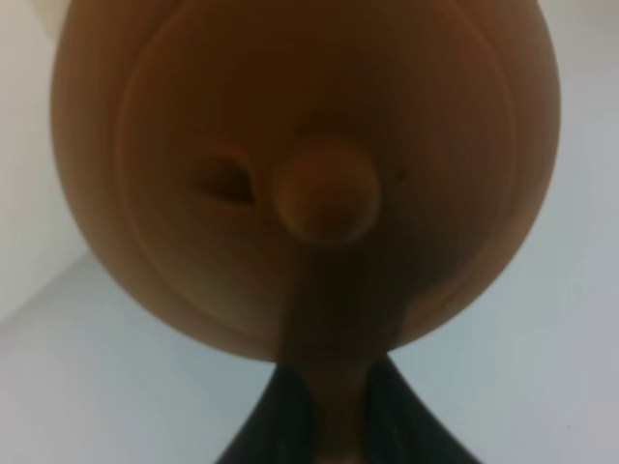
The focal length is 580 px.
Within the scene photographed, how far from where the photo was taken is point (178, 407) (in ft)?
1.46

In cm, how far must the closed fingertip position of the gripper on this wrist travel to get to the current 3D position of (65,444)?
41.4

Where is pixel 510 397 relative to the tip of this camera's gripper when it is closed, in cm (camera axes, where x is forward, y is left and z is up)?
(28.2, -13.4, -8.0)

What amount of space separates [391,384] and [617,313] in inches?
13.31

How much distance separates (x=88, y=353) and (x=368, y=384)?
0.42 m

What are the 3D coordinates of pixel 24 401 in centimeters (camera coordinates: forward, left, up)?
(47.5, 22.8, -13.4)

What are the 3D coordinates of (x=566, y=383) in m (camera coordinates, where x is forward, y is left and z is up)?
(0.393, -0.173, -0.098)

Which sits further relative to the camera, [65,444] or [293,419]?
[65,444]

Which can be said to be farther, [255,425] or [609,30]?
[609,30]

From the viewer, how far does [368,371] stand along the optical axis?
10.7 cm

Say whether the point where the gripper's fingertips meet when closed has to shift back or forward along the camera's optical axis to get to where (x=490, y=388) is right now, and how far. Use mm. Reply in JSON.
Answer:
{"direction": "forward", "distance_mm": 284}

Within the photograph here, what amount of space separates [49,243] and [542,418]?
0.37m

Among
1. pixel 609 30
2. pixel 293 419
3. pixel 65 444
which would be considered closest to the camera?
pixel 293 419

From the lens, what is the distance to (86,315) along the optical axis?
1.562 feet

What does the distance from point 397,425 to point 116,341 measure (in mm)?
419

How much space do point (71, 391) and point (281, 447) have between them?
17.25 inches

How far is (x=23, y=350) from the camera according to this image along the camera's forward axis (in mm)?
486

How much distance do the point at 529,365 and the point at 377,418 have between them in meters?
0.34

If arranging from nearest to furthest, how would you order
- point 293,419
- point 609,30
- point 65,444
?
point 293,419 < point 609,30 < point 65,444

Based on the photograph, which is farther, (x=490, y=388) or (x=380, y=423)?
(x=490, y=388)

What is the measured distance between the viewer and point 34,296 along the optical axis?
49.0cm

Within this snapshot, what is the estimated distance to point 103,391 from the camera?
464 millimetres

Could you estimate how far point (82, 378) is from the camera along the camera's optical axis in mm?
470

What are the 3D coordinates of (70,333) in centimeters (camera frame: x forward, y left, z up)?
(47.8, 19.3, -7.9)

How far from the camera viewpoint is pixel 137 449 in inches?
17.63

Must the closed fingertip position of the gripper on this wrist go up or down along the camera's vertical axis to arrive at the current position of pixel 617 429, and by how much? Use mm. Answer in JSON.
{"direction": "down", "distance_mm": 97}

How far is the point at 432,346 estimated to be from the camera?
40.9 centimetres
